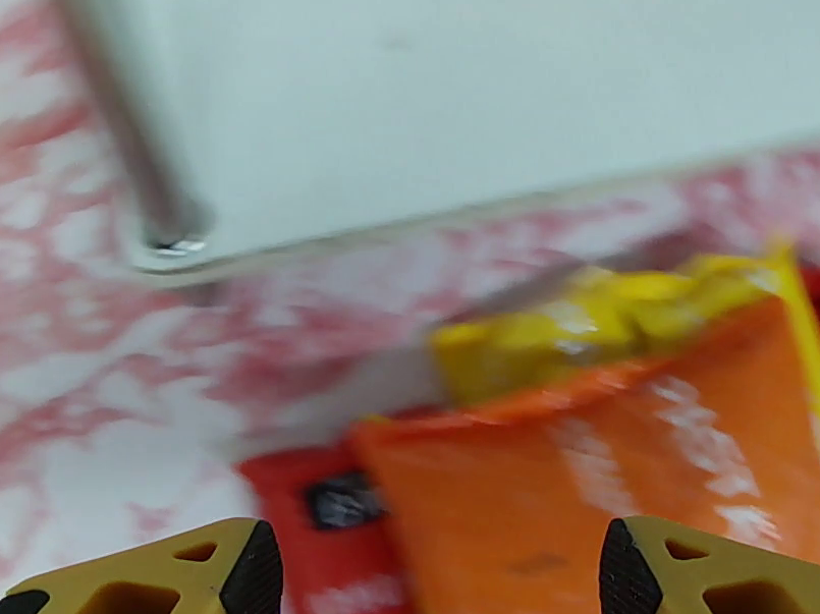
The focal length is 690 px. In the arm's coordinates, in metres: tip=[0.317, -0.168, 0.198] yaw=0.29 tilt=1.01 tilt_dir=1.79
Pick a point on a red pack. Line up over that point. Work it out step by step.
Red pack: at (345, 582)
Going straight down, the gripper lands at: (354, 558)
Offset right in the image ≈ -0.004 m
Offset up in the image ≈ -0.010 m
Image right, in the arm's axes = (cos(yaw), sin(yaw)) = (cos(0.29), sin(0.29)) = (0.958, 0.286)
Image up, in the arm's axes = (-sin(yaw), cos(yaw)) = (-0.286, 0.958)
Move = offset right * image right + offset up * image up = -0.004 * (0.958, 0.286) + (-0.010) * (-0.286, 0.958) = (-0.001, -0.011) m
Goal = tip + move = (0.317, -0.168) + (-0.001, -0.011) = (0.316, -0.179) m
Distance to move = sqrt((-0.001)^2 + (-0.011)^2) = 0.011 m
Already lined up (within 0.02 m)? 0.011 < 0.02, so yes
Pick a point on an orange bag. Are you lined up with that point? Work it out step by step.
Orange bag: at (503, 495)
Going straight down, the gripper lands at: (354, 558)
Offset right in the image ≈ 0.045 m
Offset up in the image ≈ 0.019 m
Image right, in the arm's axes = (cos(yaw), sin(yaw)) = (cos(0.29), sin(0.29)) = (0.958, 0.286)
Image up, in the arm's axes = (-sin(yaw), cos(yaw)) = (-0.286, 0.958)
Move = offset right * image right + offset up * image up = 0.045 * (0.958, 0.286) + 0.019 * (-0.286, 0.958) = (0.038, 0.031) m
Goal = tip + move = (0.317, -0.168) + (0.038, 0.031) = (0.355, -0.137) m
Distance to move = sqrt(0.038^2 + 0.031^2) = 0.049 m
Lined up (within 0.02 m)? 0.049 >= 0.02, so no
